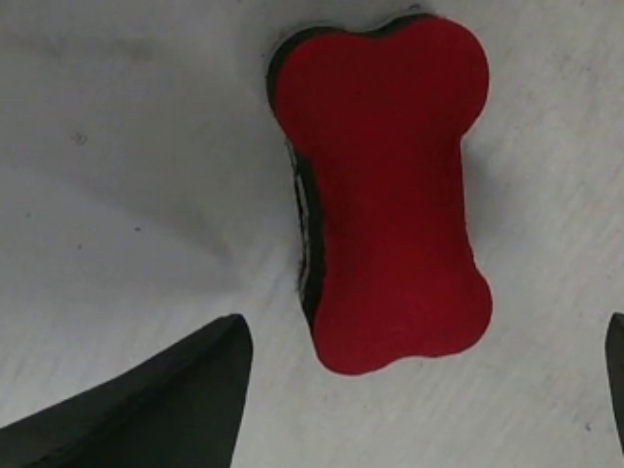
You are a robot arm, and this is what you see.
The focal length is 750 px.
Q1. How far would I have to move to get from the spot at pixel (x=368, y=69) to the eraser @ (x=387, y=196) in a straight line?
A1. Around 2.4 cm.

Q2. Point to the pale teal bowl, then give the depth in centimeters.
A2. I don't see the pale teal bowl anywhere in the frame.

